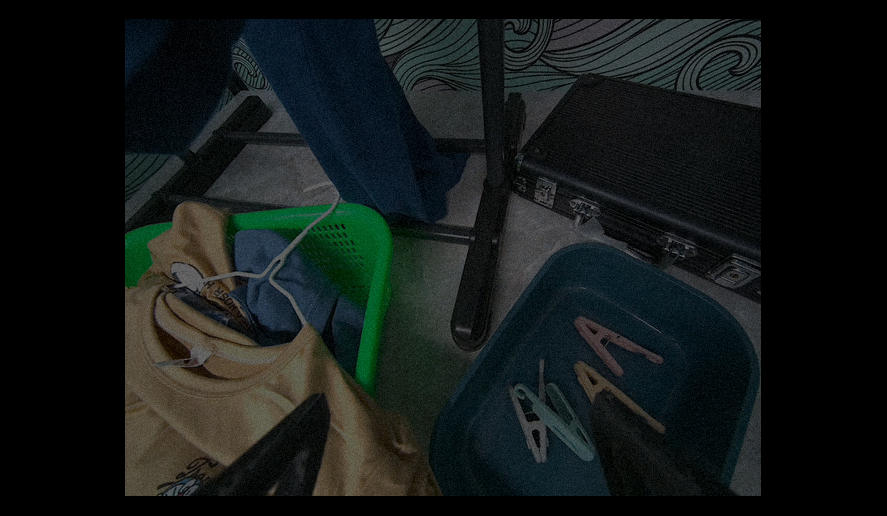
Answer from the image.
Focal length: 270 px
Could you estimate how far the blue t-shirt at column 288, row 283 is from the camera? It's about 27 centimeters away.
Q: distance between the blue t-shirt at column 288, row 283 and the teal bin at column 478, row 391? The distance is about 21 centimeters.
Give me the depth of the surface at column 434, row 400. Somewhere near 27 centimeters.
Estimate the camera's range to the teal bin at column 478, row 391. 25 centimeters or so.
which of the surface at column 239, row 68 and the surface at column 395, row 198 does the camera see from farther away The surface at column 239, row 68 is more distant.
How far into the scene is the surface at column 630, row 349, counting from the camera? Roughly 26 centimeters.
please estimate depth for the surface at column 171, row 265 About 30 centimeters from the camera.
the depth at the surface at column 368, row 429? Close to 17 centimeters.
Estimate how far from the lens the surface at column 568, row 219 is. The depth is 35 centimeters.
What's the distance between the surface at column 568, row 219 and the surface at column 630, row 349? About 17 centimeters.
